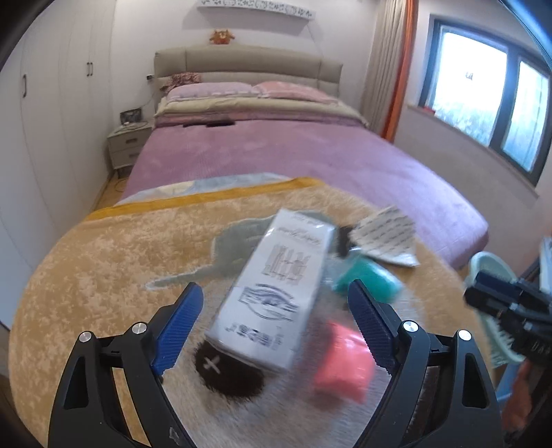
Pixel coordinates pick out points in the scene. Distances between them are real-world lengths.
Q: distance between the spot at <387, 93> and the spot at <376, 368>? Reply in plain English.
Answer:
My estimate is 256.8 cm.
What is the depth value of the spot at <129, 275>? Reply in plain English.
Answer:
16.4 cm or so.
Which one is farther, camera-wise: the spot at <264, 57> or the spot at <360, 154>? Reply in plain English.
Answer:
The spot at <264, 57> is the farther one.
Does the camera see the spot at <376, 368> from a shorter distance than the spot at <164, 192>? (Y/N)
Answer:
Y
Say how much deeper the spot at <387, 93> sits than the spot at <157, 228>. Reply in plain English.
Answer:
That's about 155.9 cm.
